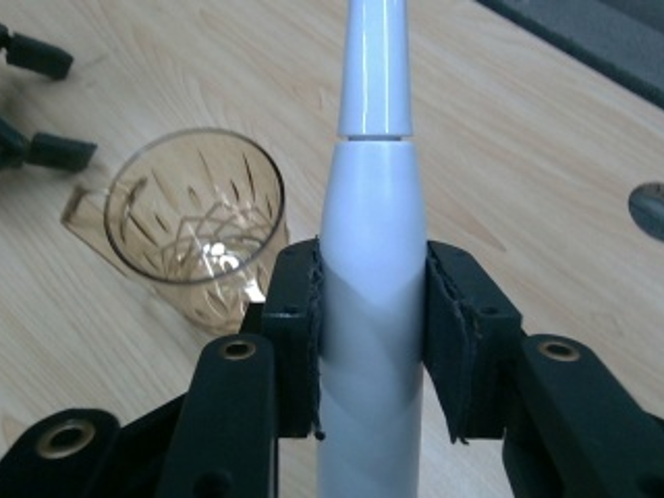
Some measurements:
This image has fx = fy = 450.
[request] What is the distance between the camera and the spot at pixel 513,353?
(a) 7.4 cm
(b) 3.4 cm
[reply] a
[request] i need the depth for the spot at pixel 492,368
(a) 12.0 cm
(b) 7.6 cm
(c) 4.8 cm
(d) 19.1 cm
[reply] b
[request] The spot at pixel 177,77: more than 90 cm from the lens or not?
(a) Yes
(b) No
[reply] b
